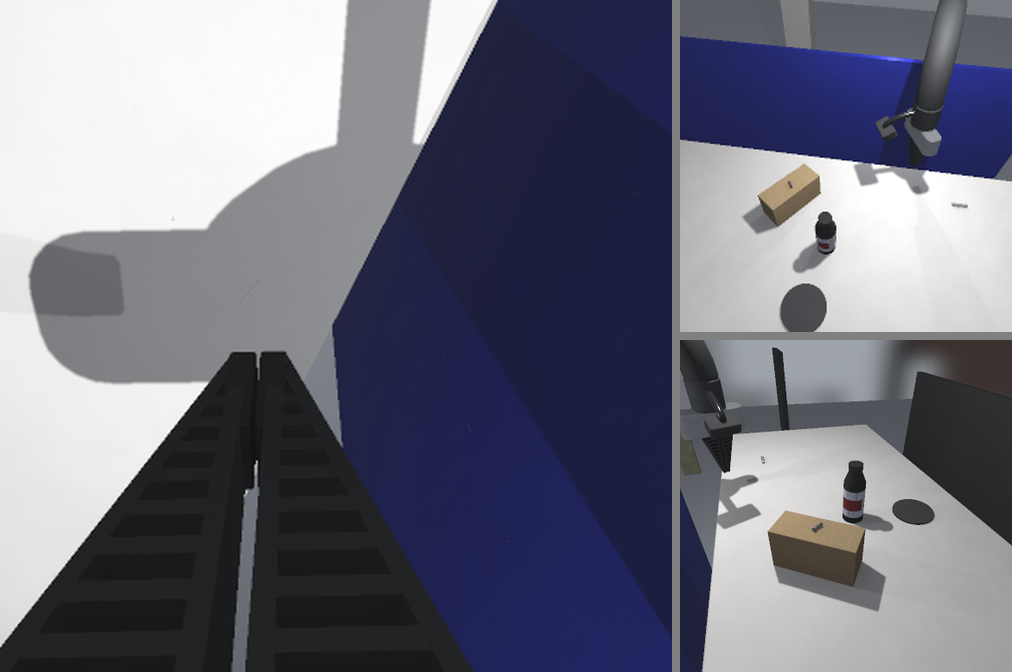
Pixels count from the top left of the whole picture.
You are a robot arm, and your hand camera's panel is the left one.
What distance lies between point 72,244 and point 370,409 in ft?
2.046

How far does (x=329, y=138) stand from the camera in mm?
179

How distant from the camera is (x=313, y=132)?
178 millimetres

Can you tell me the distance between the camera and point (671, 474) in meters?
0.346

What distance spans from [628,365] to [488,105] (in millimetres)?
461

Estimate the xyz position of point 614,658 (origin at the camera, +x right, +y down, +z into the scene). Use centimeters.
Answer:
(14.1, 16.4, 34.2)

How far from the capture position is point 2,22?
158mm

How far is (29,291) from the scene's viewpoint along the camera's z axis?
200 millimetres

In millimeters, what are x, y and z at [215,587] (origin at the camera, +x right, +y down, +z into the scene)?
(-18, 36, 93)

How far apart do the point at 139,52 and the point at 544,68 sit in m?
0.580

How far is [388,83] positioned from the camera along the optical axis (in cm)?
17.2

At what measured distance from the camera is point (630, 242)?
435mm

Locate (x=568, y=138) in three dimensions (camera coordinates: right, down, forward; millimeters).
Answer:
(199, -172, 556)

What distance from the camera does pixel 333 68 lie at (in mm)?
169

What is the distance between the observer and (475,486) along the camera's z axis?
51.5cm
